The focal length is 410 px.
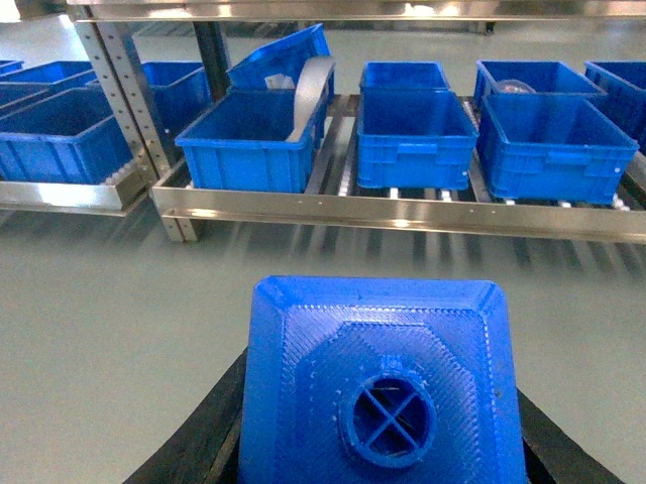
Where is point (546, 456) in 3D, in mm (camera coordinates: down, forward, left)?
(32, 63, -33)

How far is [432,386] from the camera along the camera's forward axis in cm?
6.4

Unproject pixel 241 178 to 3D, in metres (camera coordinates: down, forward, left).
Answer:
(-0.203, 1.141, 0.250)

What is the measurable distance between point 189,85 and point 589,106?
1.458 m

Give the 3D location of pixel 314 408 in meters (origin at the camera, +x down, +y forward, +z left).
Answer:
(0.025, 0.063, 0.003)

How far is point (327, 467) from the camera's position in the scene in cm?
6.3

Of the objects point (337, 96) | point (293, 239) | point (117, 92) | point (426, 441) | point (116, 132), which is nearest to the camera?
point (426, 441)

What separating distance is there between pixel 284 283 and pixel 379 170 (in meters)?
1.122

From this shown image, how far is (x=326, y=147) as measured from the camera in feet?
4.565

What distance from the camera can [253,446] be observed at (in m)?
0.065

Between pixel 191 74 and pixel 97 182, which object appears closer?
pixel 97 182

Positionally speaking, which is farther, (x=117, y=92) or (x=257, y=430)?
(x=117, y=92)

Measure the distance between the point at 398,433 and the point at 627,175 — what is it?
1.455 meters

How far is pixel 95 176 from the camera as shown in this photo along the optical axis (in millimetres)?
1234

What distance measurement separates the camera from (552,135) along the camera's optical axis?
1.403 metres

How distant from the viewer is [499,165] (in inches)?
43.42

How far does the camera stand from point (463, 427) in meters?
0.064

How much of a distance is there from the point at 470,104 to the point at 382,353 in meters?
1.935

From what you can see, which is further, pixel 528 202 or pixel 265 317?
pixel 528 202

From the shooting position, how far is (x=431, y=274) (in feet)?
4.585

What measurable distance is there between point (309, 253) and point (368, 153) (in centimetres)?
49.1

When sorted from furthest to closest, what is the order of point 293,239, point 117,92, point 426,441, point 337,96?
1. point 337,96
2. point 293,239
3. point 117,92
4. point 426,441

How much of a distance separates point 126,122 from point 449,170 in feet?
3.072
